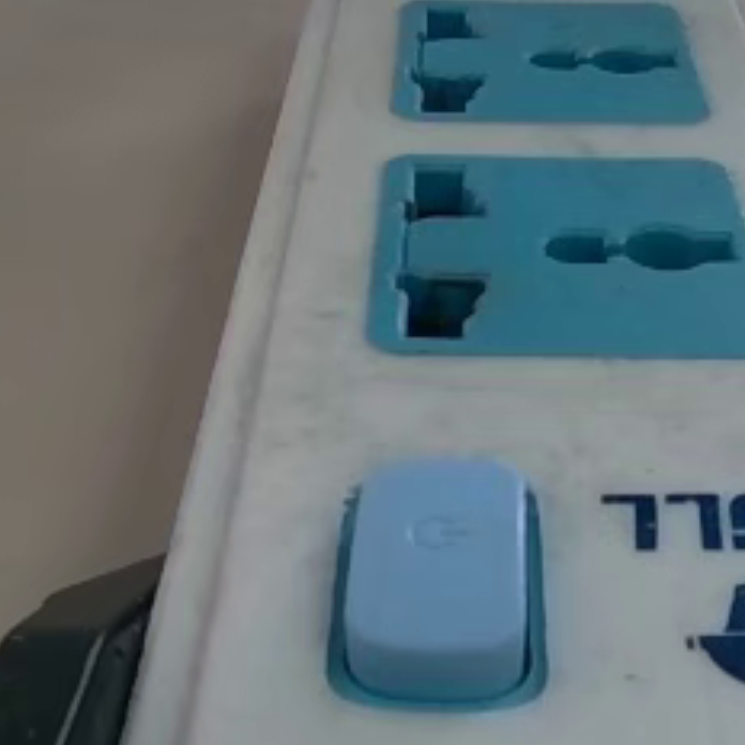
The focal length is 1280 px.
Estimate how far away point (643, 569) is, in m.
0.08
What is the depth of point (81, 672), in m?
0.08
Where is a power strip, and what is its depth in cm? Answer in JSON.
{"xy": [608, 727], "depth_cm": 7.2}
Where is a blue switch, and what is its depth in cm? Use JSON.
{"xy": [435, 582], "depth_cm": 7.7}
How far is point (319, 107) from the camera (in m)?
0.14
